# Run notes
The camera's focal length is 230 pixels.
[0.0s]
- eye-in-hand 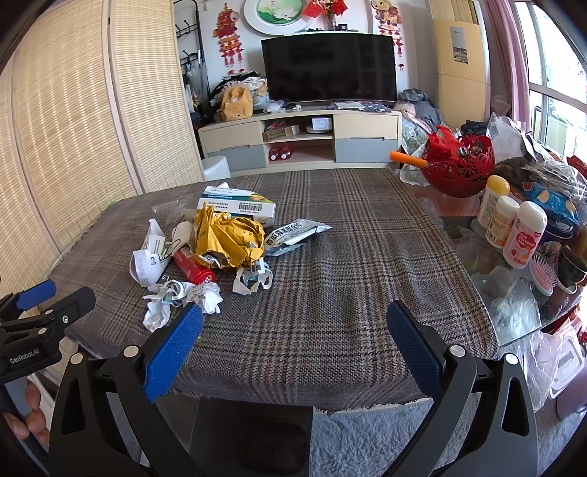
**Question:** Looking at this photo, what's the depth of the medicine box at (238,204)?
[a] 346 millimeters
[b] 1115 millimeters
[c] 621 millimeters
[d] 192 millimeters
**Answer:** a

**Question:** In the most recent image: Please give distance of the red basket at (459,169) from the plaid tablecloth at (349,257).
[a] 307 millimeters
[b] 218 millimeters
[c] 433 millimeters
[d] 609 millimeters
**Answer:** a

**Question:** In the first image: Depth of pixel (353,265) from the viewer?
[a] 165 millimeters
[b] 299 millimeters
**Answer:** b

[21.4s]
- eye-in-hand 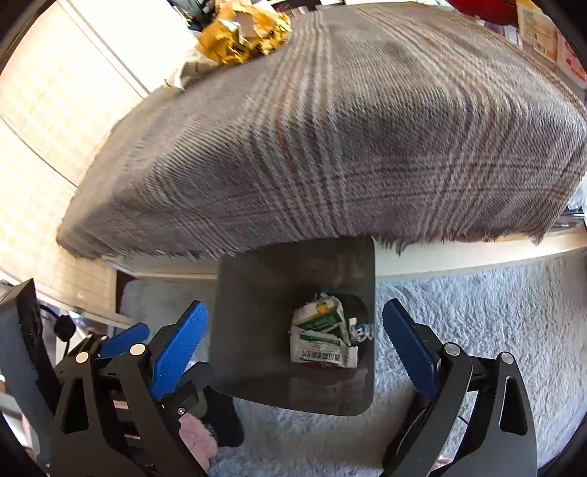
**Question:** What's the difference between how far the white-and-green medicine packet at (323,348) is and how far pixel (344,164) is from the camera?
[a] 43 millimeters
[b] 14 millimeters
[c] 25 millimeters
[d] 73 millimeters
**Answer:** d

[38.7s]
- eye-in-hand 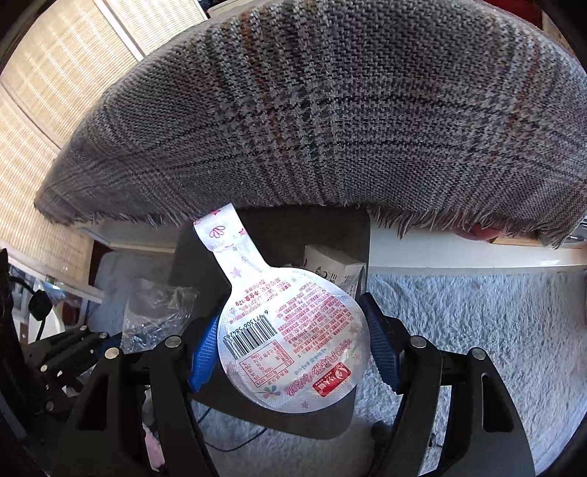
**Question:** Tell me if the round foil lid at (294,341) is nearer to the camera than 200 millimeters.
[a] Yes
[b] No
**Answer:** a

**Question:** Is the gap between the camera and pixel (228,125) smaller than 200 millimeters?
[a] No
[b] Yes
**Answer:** b

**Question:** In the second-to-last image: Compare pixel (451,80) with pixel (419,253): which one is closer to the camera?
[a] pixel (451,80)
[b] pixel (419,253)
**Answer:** a

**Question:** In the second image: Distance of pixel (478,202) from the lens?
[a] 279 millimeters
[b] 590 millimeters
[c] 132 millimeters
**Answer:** c

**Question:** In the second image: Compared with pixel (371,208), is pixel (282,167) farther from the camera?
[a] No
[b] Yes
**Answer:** a

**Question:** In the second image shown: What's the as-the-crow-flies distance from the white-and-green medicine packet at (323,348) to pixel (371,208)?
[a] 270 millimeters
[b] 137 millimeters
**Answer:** b

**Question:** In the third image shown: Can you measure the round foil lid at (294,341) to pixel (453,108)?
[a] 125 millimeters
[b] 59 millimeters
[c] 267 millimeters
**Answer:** a

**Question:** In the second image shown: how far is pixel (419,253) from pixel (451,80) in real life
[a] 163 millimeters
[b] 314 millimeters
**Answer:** b

